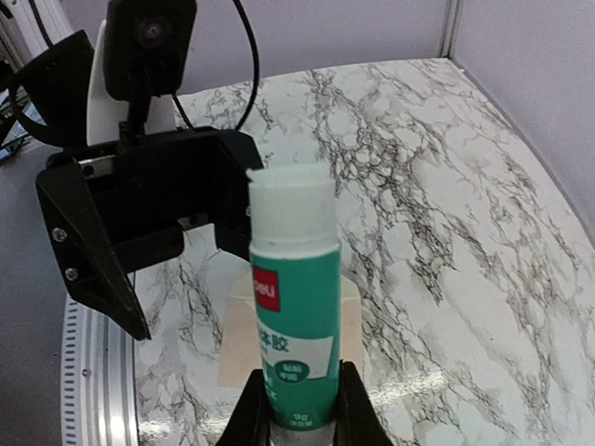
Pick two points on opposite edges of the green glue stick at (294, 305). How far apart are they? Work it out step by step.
Physical size ~ 1.8 cm
Edges: (256, 306), (340, 304)
Apparent size = sqrt((340 - 256)**2 + (306 - 304)**2) = 84 px
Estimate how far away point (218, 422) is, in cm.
30.0
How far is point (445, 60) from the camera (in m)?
0.661
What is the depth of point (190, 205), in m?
0.174
